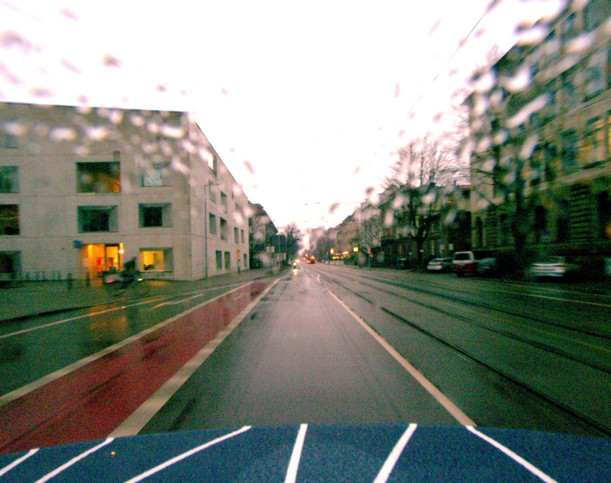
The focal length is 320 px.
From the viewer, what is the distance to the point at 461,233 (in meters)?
43.3

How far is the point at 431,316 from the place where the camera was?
9422 millimetres

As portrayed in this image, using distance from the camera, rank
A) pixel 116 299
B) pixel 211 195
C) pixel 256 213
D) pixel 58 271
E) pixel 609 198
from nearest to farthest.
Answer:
pixel 116 299 < pixel 609 198 < pixel 58 271 < pixel 211 195 < pixel 256 213

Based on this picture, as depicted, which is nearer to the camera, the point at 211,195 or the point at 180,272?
the point at 180,272

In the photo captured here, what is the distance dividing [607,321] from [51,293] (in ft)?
74.2

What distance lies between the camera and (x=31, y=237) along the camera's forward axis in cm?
2586

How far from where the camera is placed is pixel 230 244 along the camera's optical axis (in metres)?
40.1

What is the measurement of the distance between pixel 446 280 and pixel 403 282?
14.0 feet

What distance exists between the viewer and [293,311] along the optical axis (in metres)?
10.2

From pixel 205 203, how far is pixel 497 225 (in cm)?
2802

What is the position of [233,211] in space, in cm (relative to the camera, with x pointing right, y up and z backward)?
(-944, 381, -4244)

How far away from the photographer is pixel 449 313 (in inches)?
388

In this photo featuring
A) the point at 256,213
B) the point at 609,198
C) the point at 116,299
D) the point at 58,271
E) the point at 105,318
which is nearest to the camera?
the point at 105,318

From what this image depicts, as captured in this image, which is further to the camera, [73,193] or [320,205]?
[73,193]

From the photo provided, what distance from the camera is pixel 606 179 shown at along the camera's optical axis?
68.0 ft

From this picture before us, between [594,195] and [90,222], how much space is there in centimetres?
3819

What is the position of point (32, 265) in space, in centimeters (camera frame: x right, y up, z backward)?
(-2191, -201, -2575)

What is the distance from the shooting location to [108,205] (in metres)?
26.1

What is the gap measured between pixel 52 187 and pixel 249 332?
27316mm

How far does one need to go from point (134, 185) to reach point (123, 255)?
569cm

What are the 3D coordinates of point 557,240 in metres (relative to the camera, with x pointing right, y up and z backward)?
(19.01, 0.05, -24.53)

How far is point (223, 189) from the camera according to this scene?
37577 millimetres

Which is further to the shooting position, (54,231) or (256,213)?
(256,213)
